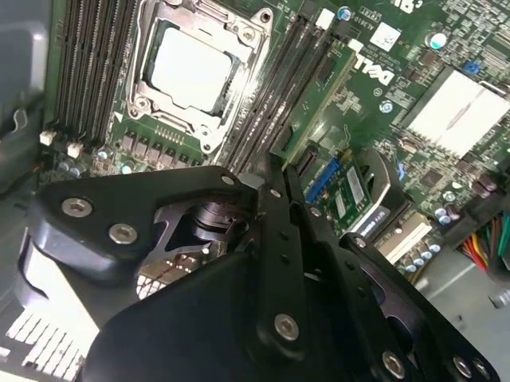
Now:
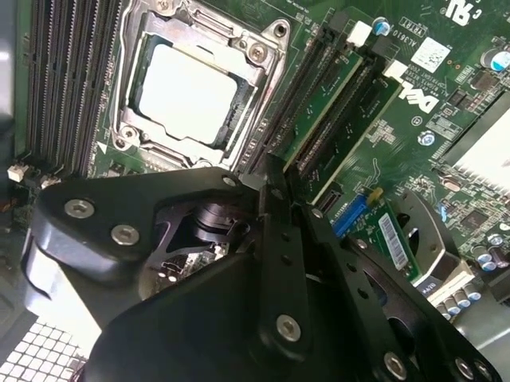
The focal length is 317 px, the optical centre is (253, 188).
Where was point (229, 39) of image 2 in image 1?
[225, 23]
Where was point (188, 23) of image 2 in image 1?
[192, 10]
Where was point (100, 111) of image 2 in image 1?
[117, 85]
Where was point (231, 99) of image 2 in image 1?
[226, 73]
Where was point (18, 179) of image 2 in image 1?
[48, 143]
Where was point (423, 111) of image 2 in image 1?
[382, 83]
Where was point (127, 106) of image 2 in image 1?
[141, 79]
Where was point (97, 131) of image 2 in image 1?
[115, 103]
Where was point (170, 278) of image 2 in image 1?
hidden
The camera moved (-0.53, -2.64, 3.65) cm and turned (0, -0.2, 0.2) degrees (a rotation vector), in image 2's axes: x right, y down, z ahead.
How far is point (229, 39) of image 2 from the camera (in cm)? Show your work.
Same point in image 1: (225, 23)
Lens distortion: small
Corrected for the turn = (225, 23) rotated by (0, 0.2, -0.2) degrees = (226, 23)
Disparity in y = 23 − 39 = -16 px
Pixels from centre = 23 − 188 = -165 px
Depth = (focal length × move down − pixels from centre × move ahead) / disparity = (317 × (-2.64) − (-165) × 3.65) / (-16) = (-836.88 − (-602.25)) / (-16) = -234.63 / (-16) = 14.7 cm
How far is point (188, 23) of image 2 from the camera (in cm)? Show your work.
Same point in image 1: (192, 10)
Lens distortion: small
Corrected for the turn = (192, 10) rotated by (0, 0.2, -0.2) degrees = (193, 10)
Disparity in y = 10 − 23 = -13 px
Pixels from centre = 10 − 188 = -178 px
Depth = (focal length × move down − pixels from centre × move ahead) / disparity = (317 × (-2.64) − (-178) × 3.65) / (-13) = (-836.88 − (-649.7)) / (-13) = -187.18 / (-13) = 14.4 cm
